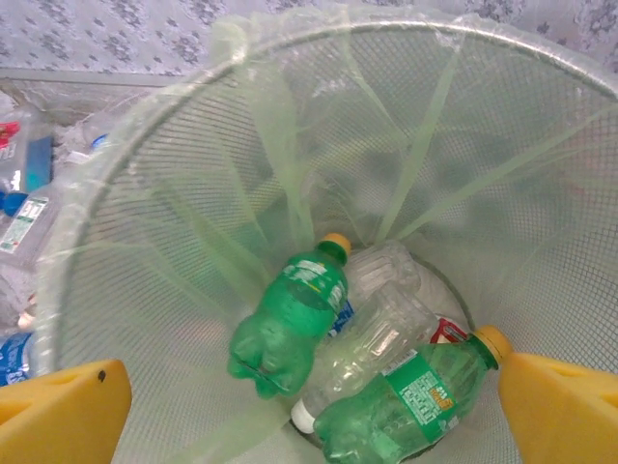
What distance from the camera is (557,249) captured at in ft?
0.737

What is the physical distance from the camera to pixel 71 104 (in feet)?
1.947

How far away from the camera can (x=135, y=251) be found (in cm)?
18.2

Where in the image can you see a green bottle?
(290, 324)

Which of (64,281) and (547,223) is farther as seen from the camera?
(547,223)

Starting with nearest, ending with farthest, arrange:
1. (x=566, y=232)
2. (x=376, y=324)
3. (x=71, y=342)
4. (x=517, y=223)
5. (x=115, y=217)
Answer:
(x=71, y=342)
(x=115, y=217)
(x=566, y=232)
(x=517, y=223)
(x=376, y=324)

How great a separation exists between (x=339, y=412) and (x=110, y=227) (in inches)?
8.40

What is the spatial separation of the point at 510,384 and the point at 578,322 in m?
0.168

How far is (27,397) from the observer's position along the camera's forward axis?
7.2cm

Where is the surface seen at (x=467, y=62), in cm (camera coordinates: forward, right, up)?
(18.4, 7.8, 8.4)

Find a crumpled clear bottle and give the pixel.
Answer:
(377, 329)

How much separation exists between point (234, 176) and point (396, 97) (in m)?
0.108

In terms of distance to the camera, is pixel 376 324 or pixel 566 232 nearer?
pixel 566 232

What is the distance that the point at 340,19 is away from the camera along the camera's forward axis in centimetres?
18.9

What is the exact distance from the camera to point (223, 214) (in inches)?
9.69

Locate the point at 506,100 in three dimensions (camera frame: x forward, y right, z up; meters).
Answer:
(0.191, 0.100, 0.068)

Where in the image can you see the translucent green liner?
(290, 126)

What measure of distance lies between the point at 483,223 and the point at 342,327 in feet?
0.498

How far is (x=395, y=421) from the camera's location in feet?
0.877

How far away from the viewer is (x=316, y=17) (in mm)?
189
